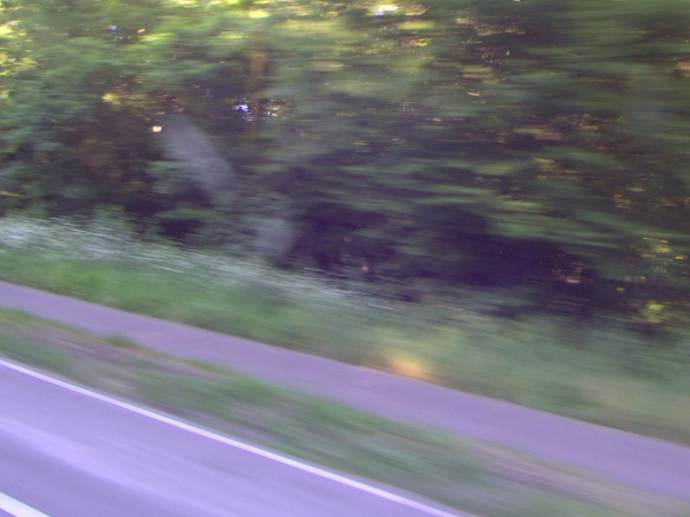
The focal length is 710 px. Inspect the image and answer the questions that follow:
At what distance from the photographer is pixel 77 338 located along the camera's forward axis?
8967 millimetres

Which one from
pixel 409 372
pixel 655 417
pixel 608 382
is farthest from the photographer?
pixel 409 372

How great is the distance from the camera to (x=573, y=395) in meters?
8.06

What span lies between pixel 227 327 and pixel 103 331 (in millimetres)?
1790

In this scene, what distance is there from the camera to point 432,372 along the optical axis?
8979 mm

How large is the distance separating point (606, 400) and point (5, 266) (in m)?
11.1

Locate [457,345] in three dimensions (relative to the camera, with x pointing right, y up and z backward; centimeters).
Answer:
(146, -108, -914)

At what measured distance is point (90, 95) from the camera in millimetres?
14558

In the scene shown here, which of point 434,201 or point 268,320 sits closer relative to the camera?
point 434,201

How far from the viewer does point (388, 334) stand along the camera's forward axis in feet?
29.6

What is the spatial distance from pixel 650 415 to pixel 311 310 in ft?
14.3

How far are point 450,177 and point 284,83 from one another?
302 centimetres

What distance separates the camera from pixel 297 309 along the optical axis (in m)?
10.5

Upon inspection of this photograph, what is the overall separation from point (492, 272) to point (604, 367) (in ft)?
9.20

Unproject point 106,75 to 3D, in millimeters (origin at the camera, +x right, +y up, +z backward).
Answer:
(-5657, 4195, -16934)

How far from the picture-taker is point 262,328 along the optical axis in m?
10.4

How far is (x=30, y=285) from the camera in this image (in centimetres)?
1312

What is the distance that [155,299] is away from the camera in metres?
11.5

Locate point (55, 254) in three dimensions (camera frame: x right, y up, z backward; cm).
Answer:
(-547, 7, -1350)

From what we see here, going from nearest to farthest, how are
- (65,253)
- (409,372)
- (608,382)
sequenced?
(608,382) < (409,372) < (65,253)

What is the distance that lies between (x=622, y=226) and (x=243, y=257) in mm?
7230

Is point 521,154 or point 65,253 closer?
point 521,154

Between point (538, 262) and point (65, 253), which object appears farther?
point (65, 253)
